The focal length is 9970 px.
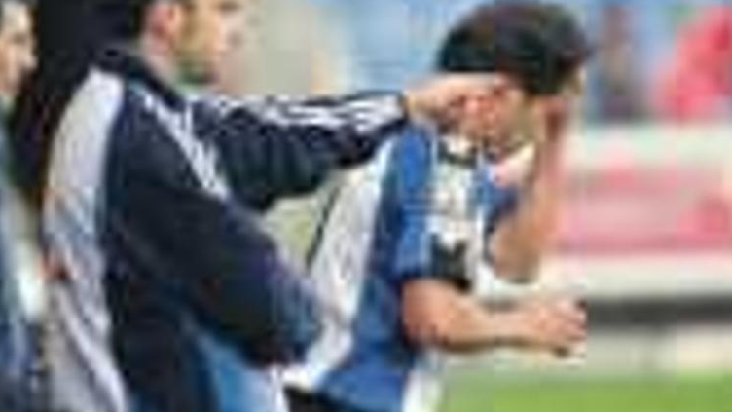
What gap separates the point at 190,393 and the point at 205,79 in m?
0.60

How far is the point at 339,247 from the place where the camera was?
17.3 m

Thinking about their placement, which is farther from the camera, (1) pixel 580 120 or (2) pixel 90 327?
(1) pixel 580 120

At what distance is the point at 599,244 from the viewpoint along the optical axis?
46.4 meters

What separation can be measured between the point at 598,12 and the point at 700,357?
381 cm

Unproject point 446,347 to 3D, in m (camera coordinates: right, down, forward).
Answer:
(0.14, 0.24, 17.13)

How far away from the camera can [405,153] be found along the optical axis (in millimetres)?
17281

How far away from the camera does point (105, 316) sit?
16.8 metres

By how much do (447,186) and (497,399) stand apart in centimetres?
2392

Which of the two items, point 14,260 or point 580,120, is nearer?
point 14,260

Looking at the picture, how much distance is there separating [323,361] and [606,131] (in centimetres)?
2962

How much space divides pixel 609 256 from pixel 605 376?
2431 mm

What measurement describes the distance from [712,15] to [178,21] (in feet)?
104

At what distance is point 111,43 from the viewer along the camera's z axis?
56.5ft

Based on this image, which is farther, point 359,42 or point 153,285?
point 359,42

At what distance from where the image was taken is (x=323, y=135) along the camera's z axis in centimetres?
1731

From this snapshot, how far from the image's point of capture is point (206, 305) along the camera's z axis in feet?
54.8

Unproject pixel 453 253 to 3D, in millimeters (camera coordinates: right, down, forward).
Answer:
(151, 83, 17250)

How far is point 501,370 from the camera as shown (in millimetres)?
44938

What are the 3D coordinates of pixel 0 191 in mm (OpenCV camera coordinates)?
(-600, -24, 16360)

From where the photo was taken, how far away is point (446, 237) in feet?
56.4
